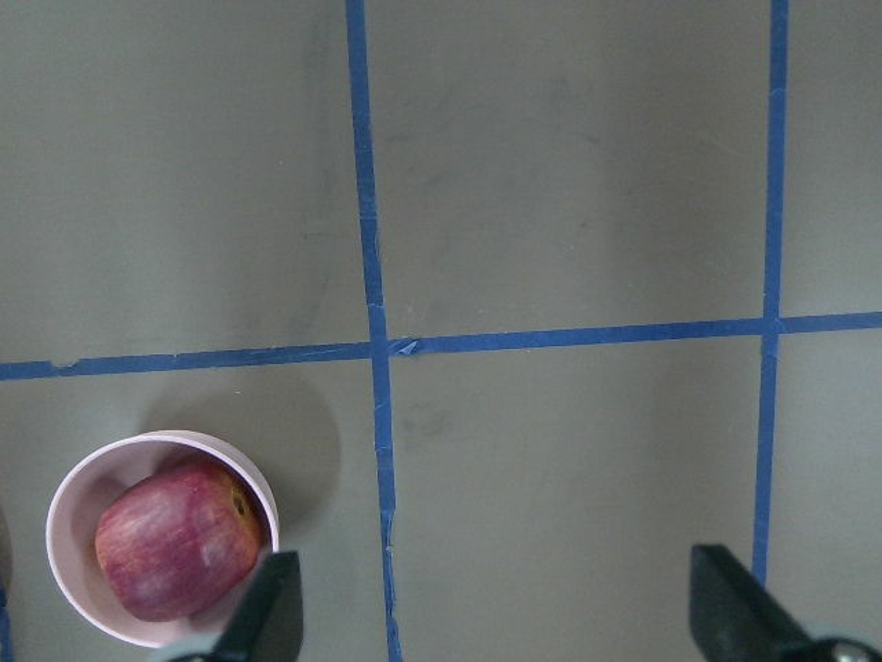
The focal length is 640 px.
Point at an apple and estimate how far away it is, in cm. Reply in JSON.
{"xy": [179, 538], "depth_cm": 31.5}
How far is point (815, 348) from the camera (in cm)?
38.3
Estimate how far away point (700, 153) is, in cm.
36.0
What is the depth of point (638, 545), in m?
0.398
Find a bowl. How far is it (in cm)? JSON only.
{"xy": [120, 462], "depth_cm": 35.6}
